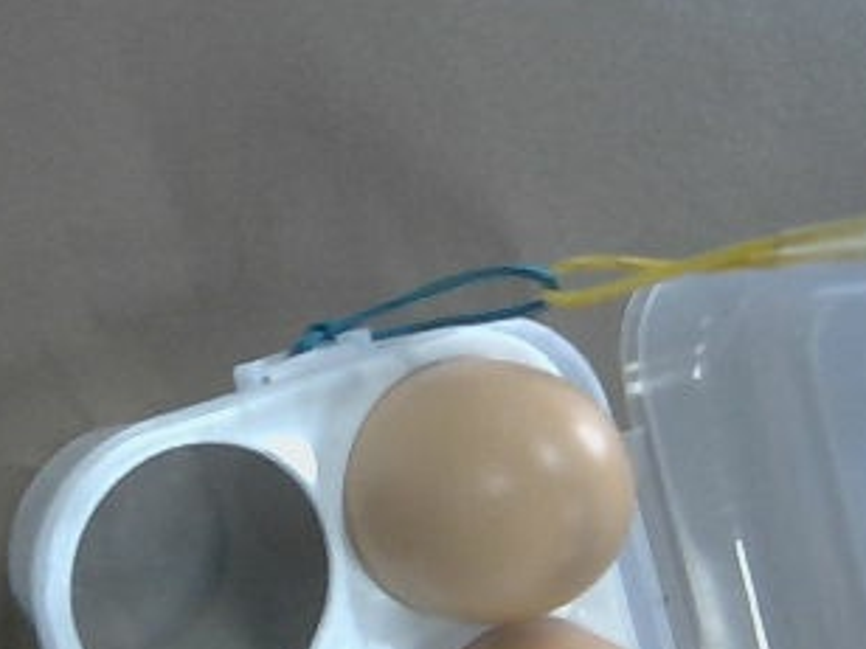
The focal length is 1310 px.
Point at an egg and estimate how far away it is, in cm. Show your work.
Pixel: (487, 493)
Edges: (350, 462), (628, 521)
Size in pixels = sqrt((628 - 350)^2 + (521 - 462)^2) = 284 px
Physical size ≈ 4.5 cm
Distance from the camera = focal length * physical size / size in pixels = 1310 * 4.5 / 284 = 20.8 cm
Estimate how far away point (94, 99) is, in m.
0.235
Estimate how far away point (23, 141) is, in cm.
23.0
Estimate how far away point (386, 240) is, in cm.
25.7
